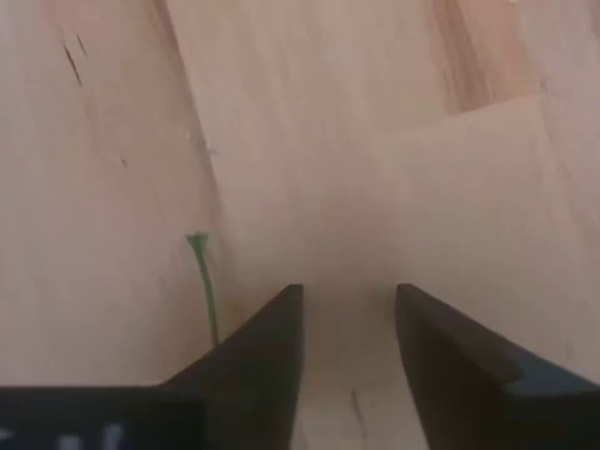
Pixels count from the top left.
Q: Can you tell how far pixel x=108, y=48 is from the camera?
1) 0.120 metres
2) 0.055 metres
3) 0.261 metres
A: 1
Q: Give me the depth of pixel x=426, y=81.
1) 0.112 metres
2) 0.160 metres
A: 1
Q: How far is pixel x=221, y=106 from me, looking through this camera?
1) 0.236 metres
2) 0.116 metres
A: 2
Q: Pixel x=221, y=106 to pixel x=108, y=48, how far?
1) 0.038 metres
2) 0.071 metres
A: 1
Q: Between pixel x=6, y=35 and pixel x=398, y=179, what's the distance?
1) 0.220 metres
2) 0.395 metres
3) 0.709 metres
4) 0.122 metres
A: 4
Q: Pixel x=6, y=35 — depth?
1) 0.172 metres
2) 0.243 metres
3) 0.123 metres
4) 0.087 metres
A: 3
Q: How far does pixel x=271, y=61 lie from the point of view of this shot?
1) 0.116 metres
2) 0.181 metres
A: 1
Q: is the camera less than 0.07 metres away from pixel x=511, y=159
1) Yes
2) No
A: 2
